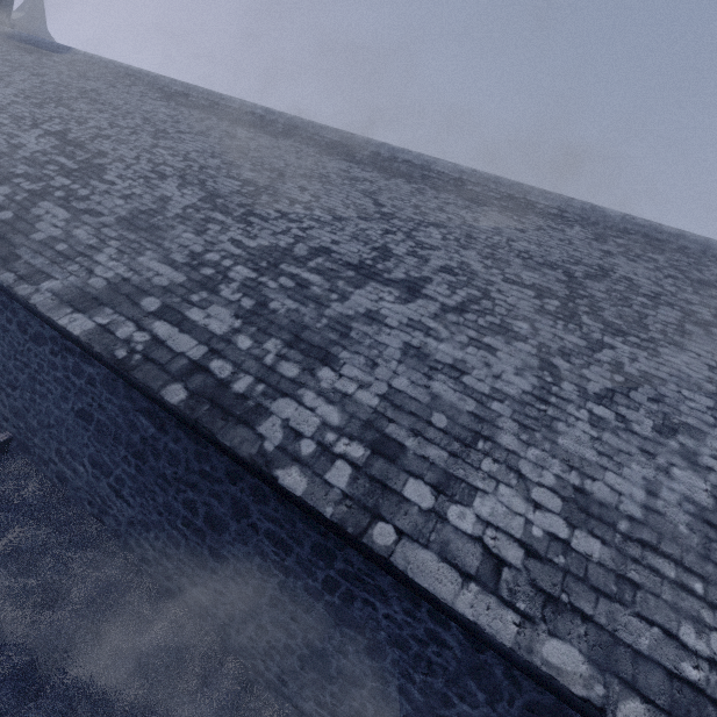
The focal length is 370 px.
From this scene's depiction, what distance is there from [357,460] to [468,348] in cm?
249

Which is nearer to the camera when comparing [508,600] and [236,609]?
[508,600]

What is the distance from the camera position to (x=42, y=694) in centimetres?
392

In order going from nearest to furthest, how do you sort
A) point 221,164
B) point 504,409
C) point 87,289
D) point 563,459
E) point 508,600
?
point 508,600, point 563,459, point 504,409, point 87,289, point 221,164

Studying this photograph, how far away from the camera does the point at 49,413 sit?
6.12 m

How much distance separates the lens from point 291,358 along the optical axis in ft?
17.8

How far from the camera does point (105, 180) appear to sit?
340 inches

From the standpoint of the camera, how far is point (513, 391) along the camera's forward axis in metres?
5.18

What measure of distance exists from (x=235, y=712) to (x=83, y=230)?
8221 mm

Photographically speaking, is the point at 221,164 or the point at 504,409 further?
the point at 221,164

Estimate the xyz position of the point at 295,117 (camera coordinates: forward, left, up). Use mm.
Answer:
(11530, 1963, 7520)

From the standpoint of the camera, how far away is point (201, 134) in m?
10.8

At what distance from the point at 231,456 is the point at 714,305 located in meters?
8.50

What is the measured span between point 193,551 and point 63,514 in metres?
2.41

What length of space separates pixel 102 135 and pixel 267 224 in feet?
21.8

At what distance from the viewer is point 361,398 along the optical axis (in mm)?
5026

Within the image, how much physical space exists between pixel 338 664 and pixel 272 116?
13622mm

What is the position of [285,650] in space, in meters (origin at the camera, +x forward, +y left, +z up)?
(4.53, 0.88, -3.51)

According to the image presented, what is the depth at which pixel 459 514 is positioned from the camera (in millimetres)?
4121

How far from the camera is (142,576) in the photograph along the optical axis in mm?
5414

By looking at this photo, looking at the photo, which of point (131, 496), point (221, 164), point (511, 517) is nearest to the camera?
point (511, 517)

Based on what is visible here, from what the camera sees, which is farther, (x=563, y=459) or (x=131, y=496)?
(x=131, y=496)

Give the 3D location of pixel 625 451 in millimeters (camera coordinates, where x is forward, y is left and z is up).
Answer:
(4660, -3348, -1161)
